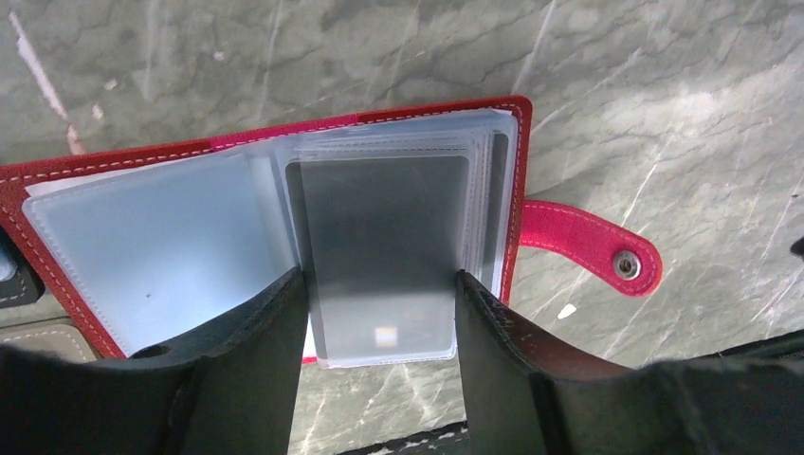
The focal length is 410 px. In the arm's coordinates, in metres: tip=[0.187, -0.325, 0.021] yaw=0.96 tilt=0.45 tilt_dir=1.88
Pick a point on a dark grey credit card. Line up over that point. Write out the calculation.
Dark grey credit card: pixel (384, 228)
Spot straight below the gripper: (384, 278)
Offset right in the picture ≈ -0.001 m
Offset up in the picture ≈ 0.024 m
Picture right, in the arm's axes = (cos(yaw), sin(yaw)) = (cos(0.96), sin(0.96)) = (0.574, 0.819)
Picture up, in the arm's axes = (-sin(yaw), cos(yaw)) = (-0.819, 0.574)
Move = offset right × picture right + offset up × picture up = -0.001 × (0.574, 0.819) + 0.024 × (-0.819, 0.574) = (-0.020, 0.013) m
Goal = tip + move = (0.187, -0.325) + (-0.020, 0.013) = (0.167, -0.312) m
Length of the move = √((-0.020)² + 0.013²) = 0.024 m
Already lined up (within 0.02 m)? 0.024 ≥ 0.02, so no
